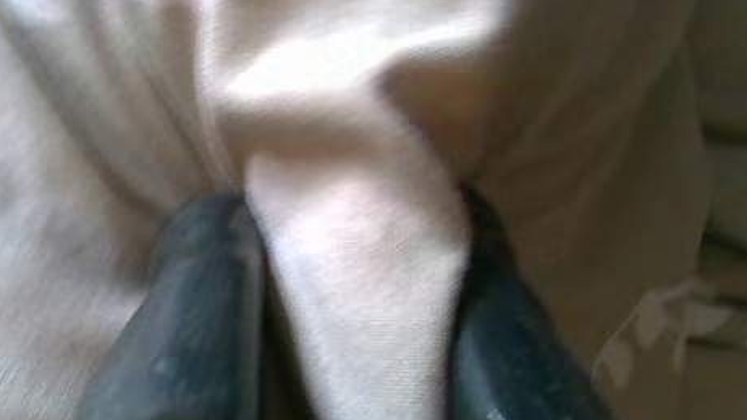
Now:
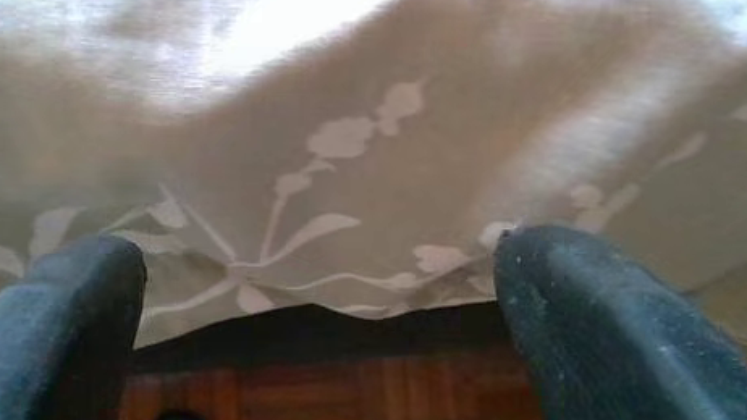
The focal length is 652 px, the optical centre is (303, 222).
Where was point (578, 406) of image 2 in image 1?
on the gripper
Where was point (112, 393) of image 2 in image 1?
on the gripper
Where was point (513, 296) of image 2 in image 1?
on the gripper
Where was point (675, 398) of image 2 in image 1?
on the gripper
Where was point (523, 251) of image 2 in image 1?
on the gripper
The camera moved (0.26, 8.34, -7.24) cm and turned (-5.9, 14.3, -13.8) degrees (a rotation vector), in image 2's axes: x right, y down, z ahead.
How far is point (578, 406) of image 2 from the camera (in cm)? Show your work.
Same point in image 1: it moves with the camera, so can't triangulate
Depth: about 7.5 cm
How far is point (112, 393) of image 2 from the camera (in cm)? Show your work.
Same point in image 1: it moves with the camera, so can't triangulate
Depth: about 8.3 cm
